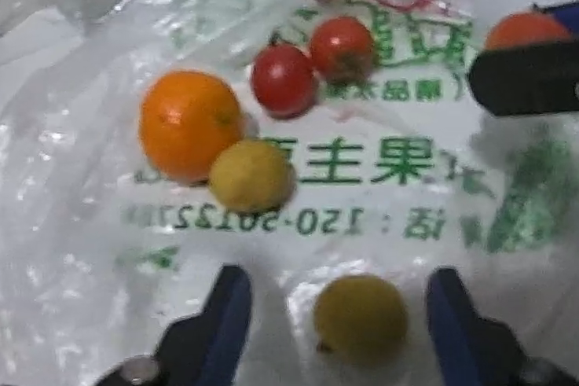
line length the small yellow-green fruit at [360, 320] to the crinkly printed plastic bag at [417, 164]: 7cm
